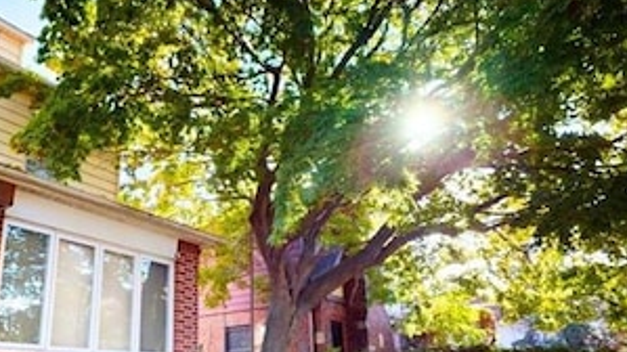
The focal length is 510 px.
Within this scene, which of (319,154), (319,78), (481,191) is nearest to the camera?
(319,154)

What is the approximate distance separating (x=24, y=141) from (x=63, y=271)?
6.17 feet

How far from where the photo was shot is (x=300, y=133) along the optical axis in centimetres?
573

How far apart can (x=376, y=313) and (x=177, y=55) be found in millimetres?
10770

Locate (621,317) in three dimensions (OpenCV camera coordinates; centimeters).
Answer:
(472, 233, 900)

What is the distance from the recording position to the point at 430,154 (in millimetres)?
6288

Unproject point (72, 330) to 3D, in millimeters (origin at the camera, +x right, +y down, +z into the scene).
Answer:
(-3344, 2121, 6302)

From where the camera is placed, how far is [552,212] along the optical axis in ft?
21.0

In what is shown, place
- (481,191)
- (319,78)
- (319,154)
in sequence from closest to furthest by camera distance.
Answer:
(319,154) → (319,78) → (481,191)

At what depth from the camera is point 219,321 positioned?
1444 cm

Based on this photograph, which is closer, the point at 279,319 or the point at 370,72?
the point at 370,72

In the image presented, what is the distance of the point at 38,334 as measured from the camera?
586cm

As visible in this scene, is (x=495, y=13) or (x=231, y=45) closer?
(x=495, y=13)

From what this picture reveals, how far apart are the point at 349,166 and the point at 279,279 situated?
265cm

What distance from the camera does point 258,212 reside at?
7.71 m

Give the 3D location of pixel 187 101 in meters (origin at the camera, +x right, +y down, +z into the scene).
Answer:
(-1.68, -0.95, 6.57)

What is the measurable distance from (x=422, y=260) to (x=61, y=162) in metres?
8.01

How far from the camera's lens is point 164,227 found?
25.3 feet

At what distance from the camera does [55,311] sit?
6.14 meters

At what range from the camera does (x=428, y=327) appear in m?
11.9

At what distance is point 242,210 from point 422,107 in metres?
5.03

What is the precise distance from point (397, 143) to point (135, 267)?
14.3 feet

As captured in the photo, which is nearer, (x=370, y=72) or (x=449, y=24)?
(x=370, y=72)
